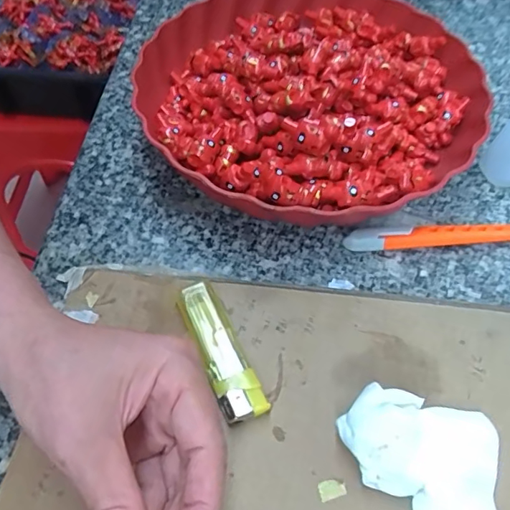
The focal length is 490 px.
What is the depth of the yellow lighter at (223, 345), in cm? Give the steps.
Edge pixels: (189, 285), (252, 417)
Physical size ≈ 8.0 cm
Apparent size = √((252 - 189)² + (417 - 285)²) = 146 px
Depth = focal length × physical size / apparent size = 490 × 8.0 / 146 = 26.8 cm
